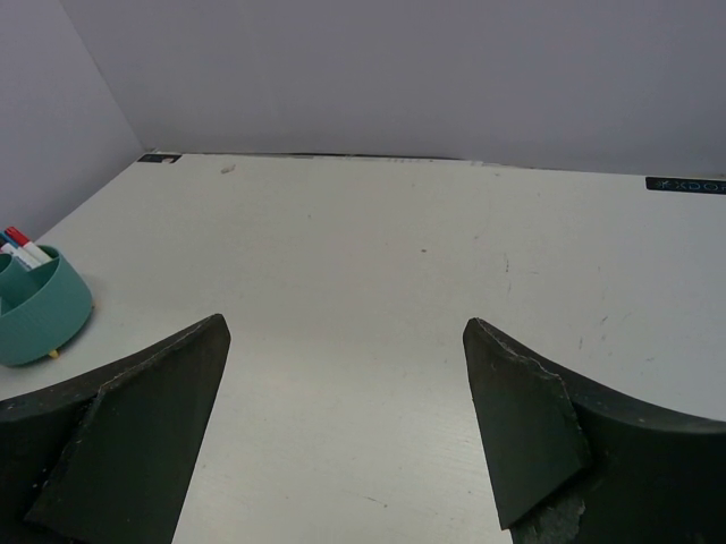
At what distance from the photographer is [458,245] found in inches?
23.61

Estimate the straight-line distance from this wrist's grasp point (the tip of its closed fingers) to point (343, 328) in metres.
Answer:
0.385

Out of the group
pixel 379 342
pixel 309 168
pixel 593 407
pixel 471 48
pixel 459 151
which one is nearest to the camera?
pixel 593 407

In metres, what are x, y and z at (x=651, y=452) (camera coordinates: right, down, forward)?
(0.036, 0.022, 0.055)

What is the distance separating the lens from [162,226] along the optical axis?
764 mm

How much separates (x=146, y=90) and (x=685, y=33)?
3.039ft

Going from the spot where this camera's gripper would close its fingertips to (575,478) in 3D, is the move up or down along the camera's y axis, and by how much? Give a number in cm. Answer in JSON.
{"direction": "down", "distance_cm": 1.7}

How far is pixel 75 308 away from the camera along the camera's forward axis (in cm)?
58.1

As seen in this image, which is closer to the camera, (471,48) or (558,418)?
(558,418)

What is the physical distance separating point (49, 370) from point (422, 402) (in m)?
0.480

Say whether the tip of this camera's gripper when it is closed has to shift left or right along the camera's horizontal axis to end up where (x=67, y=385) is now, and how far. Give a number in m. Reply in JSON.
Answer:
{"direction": "left", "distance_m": 0.052}

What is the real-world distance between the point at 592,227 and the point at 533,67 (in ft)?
0.806

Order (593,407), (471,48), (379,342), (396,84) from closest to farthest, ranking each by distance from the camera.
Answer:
(593,407) → (379,342) → (471,48) → (396,84)

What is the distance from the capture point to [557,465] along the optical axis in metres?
0.081

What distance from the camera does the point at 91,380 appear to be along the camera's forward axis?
0.089m

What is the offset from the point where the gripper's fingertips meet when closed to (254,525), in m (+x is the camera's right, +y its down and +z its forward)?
(-0.089, 0.201, 0.239)

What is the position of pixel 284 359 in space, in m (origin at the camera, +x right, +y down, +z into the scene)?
(-0.091, 0.093, 0.514)

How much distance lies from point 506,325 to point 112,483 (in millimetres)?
460

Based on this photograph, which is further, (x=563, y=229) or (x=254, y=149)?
(x=254, y=149)

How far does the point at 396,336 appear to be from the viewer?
51.0 centimetres

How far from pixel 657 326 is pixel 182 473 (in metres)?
0.494

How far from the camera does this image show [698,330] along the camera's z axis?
17.61 inches

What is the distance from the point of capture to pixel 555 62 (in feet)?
2.013

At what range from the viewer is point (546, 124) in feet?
2.226

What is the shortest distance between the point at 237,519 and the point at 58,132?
2.748ft

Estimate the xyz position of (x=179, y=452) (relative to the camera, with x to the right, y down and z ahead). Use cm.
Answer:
(-4.7, 4.4, 11.2)
